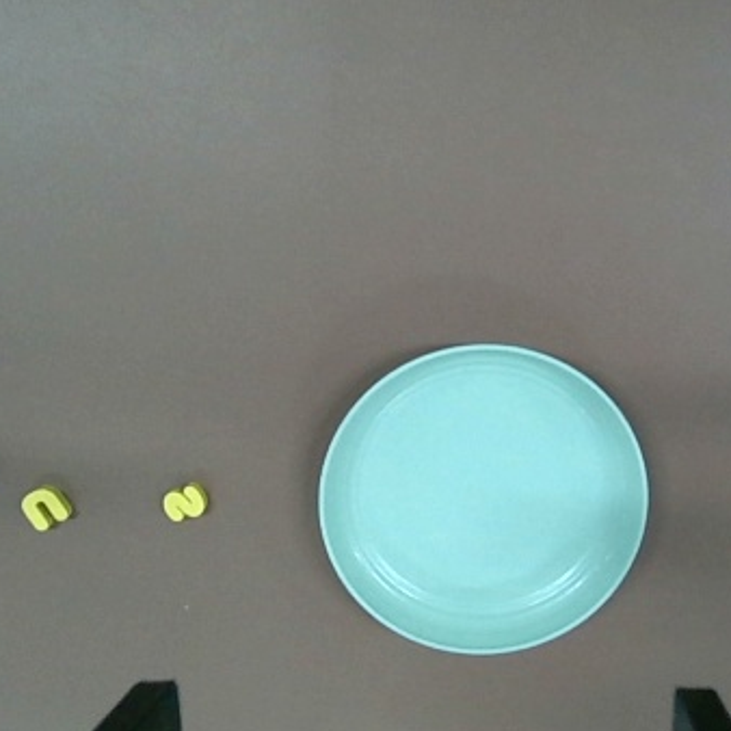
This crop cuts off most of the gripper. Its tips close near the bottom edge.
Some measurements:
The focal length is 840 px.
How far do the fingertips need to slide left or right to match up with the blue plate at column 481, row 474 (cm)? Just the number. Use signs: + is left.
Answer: -0.9
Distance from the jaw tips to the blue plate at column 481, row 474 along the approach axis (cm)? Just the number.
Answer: 35.8
